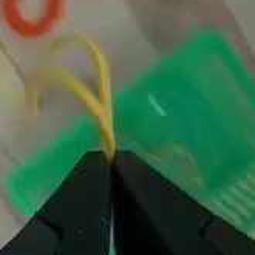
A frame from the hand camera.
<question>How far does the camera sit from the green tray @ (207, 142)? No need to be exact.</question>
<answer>35 cm</answer>
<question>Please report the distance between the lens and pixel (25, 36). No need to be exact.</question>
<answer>34 cm</answer>
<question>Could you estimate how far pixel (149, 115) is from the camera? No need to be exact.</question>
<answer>35 cm</answer>
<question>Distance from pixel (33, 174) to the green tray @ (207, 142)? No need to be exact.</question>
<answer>12 cm</answer>
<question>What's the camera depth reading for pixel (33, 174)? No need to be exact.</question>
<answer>31 cm</answer>
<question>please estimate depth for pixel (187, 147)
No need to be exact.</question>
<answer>35 cm</answer>
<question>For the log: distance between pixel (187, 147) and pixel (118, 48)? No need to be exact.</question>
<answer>8 cm</answer>
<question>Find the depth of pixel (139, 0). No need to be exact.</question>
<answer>35 cm</answer>
